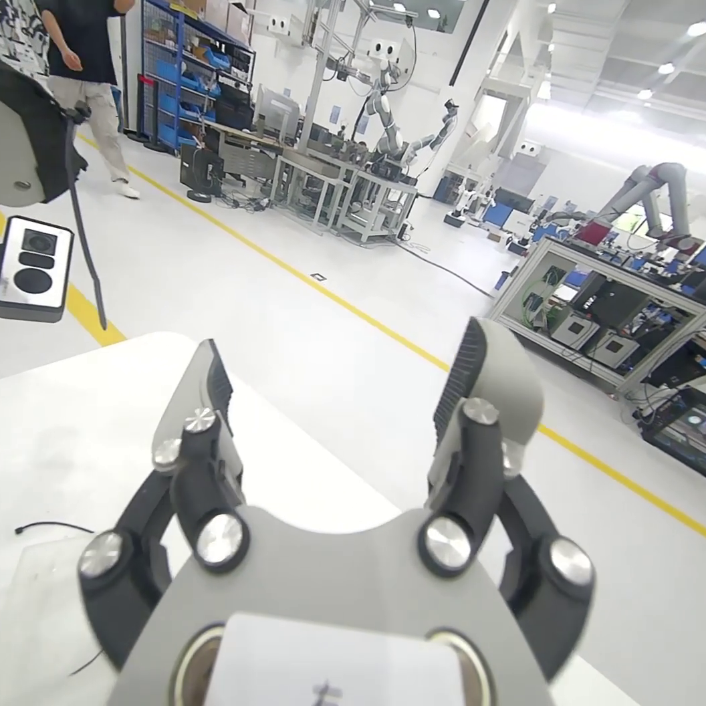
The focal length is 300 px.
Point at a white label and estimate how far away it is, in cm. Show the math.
Location: (271, 660)
Edges: (216, 659), (458, 659)
Size in pixels = 458 - 216 = 242 px
Actual size ≈ 3.5 cm
Depth = focal length * actual size / size in pixels = 300 * 3.5 / 242 = 4.3 cm
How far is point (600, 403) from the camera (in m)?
2.42
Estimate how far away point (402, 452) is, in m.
1.43
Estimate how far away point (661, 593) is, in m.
1.23
